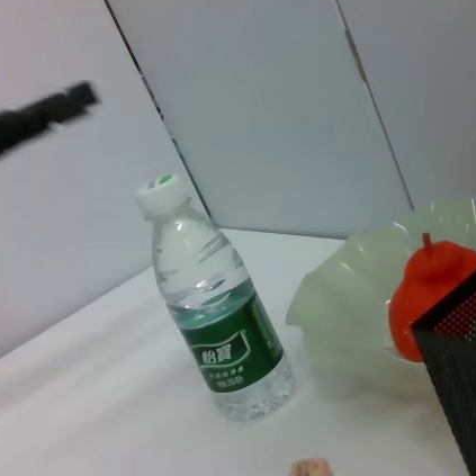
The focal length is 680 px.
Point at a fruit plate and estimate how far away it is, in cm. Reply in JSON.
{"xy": [339, 306], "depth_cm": 52.1}
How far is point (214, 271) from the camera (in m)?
0.455
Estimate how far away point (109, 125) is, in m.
0.876
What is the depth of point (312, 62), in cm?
63.6
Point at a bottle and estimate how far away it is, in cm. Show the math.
Location: (204, 284)
Edges: (155, 180), (266, 414)
Size in the image = √((266 - 155)² + (414 - 180)²) = 259 px
Physical size ≈ 18.3 cm
Distance = focal length × physical size / size in the image = 680 × 18.3 / 259 = 48.0 cm
